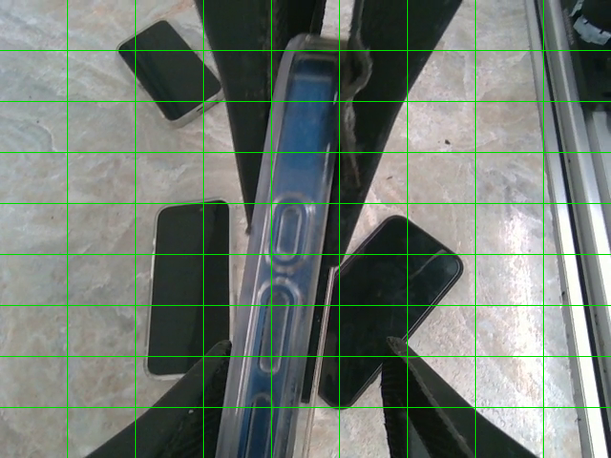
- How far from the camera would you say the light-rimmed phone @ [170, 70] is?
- 41.1 cm
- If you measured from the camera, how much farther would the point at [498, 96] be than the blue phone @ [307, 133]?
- 29.5 cm
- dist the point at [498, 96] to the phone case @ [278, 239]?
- 37.4 cm
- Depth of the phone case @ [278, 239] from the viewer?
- 5.6 cm
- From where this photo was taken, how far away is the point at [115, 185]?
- 37.8 cm
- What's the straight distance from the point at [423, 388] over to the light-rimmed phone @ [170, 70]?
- 43.5 cm
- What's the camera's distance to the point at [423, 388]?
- 6.7 cm
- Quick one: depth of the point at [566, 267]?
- 28.5 cm
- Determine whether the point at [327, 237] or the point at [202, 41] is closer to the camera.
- The point at [327, 237]
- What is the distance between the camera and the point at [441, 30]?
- 5.1 cm
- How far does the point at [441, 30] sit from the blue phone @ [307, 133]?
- 2.3 cm
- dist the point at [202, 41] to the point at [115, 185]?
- 20.0 cm
